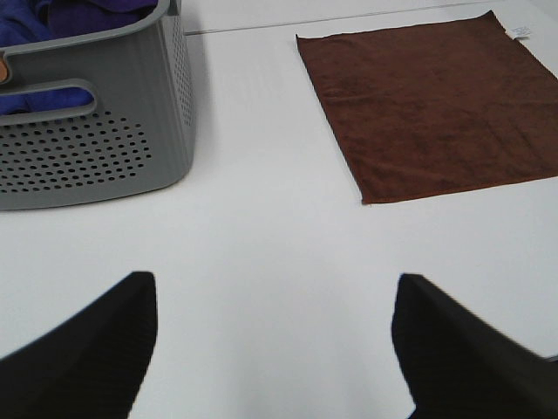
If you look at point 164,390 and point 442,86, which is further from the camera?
point 442,86

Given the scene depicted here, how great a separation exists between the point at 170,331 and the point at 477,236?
0.306m

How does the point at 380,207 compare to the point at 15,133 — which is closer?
the point at 15,133

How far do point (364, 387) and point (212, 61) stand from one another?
48.4cm

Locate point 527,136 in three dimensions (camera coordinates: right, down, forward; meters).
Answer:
(0.301, -0.065, 0.524)

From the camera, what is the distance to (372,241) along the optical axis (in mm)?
428

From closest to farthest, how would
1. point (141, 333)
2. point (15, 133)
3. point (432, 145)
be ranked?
point (141, 333), point (15, 133), point (432, 145)

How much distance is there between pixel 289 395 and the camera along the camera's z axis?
1.101 feet

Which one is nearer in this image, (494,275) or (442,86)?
(494,275)

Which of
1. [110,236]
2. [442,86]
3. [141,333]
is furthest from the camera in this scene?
[442,86]

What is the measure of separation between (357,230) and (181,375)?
0.692ft

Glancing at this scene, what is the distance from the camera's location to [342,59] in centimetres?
63.8

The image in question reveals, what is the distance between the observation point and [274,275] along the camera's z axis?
404mm

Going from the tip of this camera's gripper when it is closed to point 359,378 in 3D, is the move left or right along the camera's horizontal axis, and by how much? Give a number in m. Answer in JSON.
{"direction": "right", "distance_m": 0.065}

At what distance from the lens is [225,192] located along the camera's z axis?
472 millimetres

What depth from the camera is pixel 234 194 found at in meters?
0.471

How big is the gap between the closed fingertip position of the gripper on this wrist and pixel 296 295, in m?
0.278

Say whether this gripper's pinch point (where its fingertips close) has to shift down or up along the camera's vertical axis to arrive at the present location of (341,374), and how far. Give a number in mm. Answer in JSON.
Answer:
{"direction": "down", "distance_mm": 115}

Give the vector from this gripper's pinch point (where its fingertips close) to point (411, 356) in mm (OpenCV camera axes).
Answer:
(34, 10, -12)

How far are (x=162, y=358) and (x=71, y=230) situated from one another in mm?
173

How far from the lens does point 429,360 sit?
99 mm

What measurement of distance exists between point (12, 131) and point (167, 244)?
0.546ft

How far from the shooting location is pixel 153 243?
0.429 metres

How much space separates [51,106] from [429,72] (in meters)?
0.483

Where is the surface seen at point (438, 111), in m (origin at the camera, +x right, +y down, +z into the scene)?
(0.208, -0.102, 0.557)

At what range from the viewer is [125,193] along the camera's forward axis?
456mm

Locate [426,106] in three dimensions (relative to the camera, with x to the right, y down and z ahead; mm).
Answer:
(194, -108, 563)
